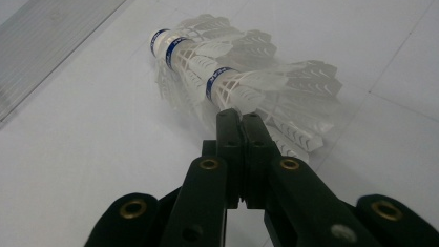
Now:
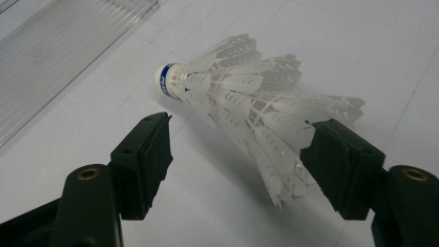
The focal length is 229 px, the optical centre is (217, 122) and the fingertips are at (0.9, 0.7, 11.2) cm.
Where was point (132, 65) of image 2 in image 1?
[140, 22]
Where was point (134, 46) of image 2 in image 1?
[143, 5]
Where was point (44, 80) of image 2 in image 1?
[62, 39]
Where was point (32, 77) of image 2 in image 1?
[51, 36]
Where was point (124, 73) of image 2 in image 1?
[133, 29]
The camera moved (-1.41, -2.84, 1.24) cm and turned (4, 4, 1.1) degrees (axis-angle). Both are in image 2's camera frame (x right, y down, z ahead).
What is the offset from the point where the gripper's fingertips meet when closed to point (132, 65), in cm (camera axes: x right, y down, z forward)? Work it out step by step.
Same point in image 1: (140, 22)
Lens distortion: small
Without the rotation = (140, 22) rotated by (-4, -4, -1.1) degrees = (122, 40)
Disparity in y = 40 − 65 = -25 px
Pixels from centre = 40 − 122 = -82 px
Depth = (focal length × move down − pixels from centre × move ahead) ÷ disparity = (229 × (-2.84) − (-82) × 1.24) ÷ (-25) = (-650.36 − (-101.68)) ÷ (-25) = -548.68 ÷ (-25) = 21.9 cm
Right of the camera = (x − centre x) × depth ÷ focal length = (132 − 217) × 21.9 ÷ 229 = -8.1 cm
Down from the camera = (y − centre y) × depth ÷ focal length = (65 − 122) × 21.9 ÷ 229 = -5.5 cm
Offset = (right, down, depth) − fingertips = (-8.1, -5.5, 21.9) − (0.9, 0.7, 11.2) = (-9.0, -6.2, 10.7) cm
Between the fingers? no
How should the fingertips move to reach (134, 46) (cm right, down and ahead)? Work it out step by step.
Same point in image 1: (143, 5)
Lens distortion: small
Without the rotation = (143, 5) rotated by (-4, -4, -1.1) degrees = (126, 23)
Disparity in y = 23 − 46 = -23 px
Pixels from centre = 23 − 122 = -99 px
Depth = (focal length × move down − pixels from centre × move ahead) ÷ disparity = (229 × (-2.84) − (-99) × 1.24) ÷ (-23) = (-650.36 − (-122.76)) ÷ (-23) = -527.6 ÷ (-23) = 22.9 cm
Right of the camera = (x − centre x) × depth ÷ focal length = (134 − 217) × 22.9 ÷ 229 = -8.3 cm
Down from the camera = (y − centre y) × depth ÷ focal length = (46 − 122) × 22.9 ÷ 229 = -7.6 cm
Offset = (right, down, depth) − fingertips = (-8.3, -7.6, 22.9) − (0.9, 0.7, 11.2) = (-9.2, -8.3, 11.7) cm
Between the fingers? no
